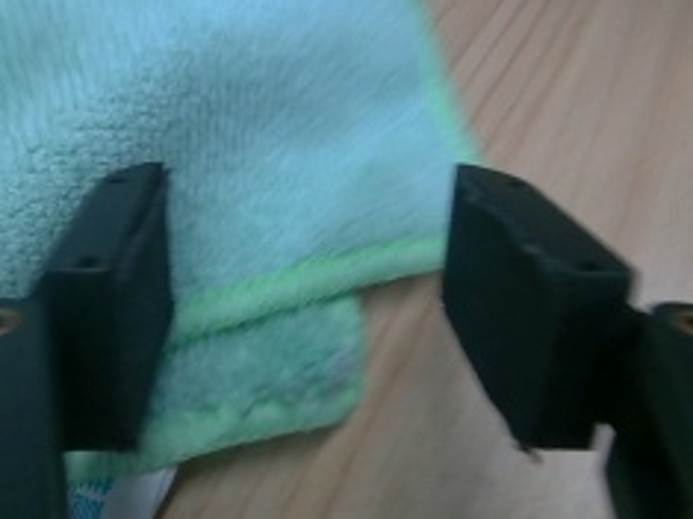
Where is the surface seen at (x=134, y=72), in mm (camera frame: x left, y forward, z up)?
(41, 119, 36)

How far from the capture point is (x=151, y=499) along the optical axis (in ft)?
0.347

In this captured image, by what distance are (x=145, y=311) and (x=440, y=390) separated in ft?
0.206

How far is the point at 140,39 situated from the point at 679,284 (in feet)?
0.418

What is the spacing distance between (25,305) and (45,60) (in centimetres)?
6.9

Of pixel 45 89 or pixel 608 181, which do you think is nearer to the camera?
pixel 45 89

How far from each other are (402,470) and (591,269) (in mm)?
59

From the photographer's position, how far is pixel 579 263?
78 millimetres

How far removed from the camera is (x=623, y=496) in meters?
0.076

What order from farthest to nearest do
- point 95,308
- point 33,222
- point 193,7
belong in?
point 193,7
point 33,222
point 95,308

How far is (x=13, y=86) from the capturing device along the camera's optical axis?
0.116 metres

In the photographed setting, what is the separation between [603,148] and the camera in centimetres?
15.9

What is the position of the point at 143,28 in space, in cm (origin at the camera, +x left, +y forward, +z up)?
(4.3, 12.7, 4.8)

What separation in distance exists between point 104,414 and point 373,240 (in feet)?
0.194

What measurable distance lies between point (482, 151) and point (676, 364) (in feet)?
0.273

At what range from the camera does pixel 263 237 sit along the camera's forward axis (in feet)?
0.373

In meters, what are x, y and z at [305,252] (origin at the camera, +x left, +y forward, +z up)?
(0.008, 0.114, 0.001)

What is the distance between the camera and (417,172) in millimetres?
131

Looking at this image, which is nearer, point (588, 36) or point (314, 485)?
point (314, 485)

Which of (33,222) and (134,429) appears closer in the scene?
(134,429)

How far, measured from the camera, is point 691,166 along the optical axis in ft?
0.537

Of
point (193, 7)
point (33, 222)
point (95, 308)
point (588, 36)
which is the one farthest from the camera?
point (588, 36)

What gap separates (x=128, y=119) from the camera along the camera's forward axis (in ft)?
0.377
